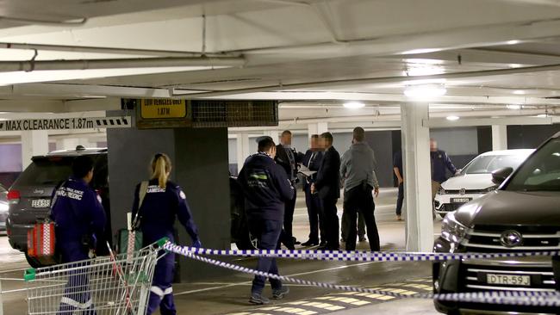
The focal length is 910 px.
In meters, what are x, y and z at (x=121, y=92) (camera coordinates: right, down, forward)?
(-1.83, -0.75, 10.50)

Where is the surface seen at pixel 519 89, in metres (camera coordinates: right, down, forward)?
(3.78, -1.08, 14.38)

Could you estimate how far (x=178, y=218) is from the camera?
27.8ft

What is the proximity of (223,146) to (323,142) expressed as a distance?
290 centimetres

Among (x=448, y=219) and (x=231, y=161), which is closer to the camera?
(x=448, y=219)

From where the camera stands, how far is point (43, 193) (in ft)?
46.1

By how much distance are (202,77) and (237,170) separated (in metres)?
29.0

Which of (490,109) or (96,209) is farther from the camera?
(490,109)

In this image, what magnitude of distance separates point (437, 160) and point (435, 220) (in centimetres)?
130

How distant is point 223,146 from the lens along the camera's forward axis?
40.4 feet

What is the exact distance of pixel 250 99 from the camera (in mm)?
11867

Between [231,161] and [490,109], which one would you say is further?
[231,161]

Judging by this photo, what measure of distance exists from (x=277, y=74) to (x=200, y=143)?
7.69ft

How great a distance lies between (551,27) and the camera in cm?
726

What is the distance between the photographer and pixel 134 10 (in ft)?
20.6

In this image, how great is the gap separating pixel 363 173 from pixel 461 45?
6342mm

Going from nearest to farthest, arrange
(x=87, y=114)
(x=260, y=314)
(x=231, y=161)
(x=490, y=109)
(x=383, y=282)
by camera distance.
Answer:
1. (x=260, y=314)
2. (x=383, y=282)
3. (x=87, y=114)
4. (x=490, y=109)
5. (x=231, y=161)

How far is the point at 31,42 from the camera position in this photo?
835cm

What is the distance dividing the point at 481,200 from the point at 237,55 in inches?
100

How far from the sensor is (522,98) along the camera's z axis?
1630 centimetres

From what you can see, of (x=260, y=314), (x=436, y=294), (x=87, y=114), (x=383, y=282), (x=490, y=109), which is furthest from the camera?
(x=490, y=109)

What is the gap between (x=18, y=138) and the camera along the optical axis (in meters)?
32.5

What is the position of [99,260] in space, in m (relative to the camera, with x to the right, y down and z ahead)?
(-1.38, 0.79, 6.98)
